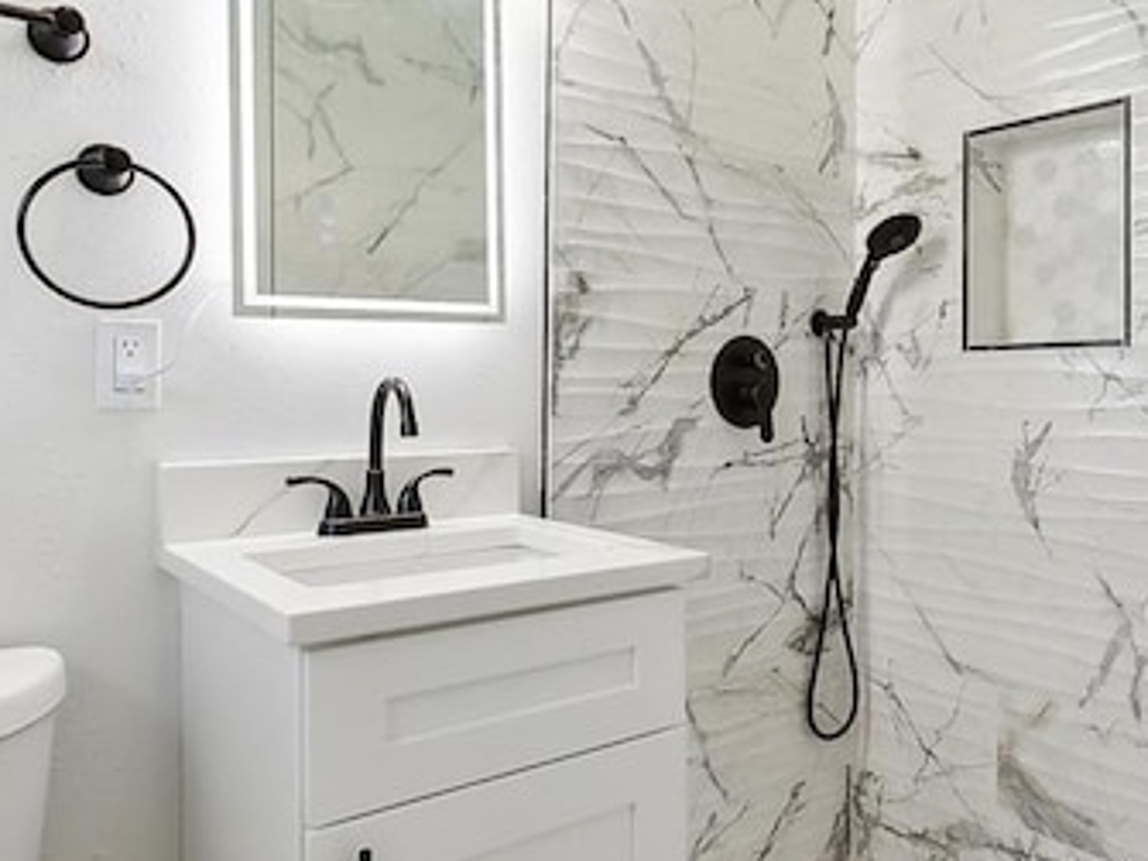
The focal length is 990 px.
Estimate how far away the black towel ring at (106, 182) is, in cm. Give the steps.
Opposite edges: (13, 228), (198, 228)
Actual size ≈ 23.9 cm
Size in pixels = 198 − 13 = 185 px
Distance from the camera = focal length × actual size / size in pixels = 990 × 23.9 / 185 = 127.9 cm
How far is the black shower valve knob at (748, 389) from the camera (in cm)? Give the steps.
Opposite edges: (743, 334), (744, 431)
Actual size ≈ 19.6 cm
Size in pixels = √((744 − 743)² + (431 − 334)²) = 97 px
Distance from the camera = focal length × actual size / size in pixels = 990 × 19.6 / 97 = 200.0 cm
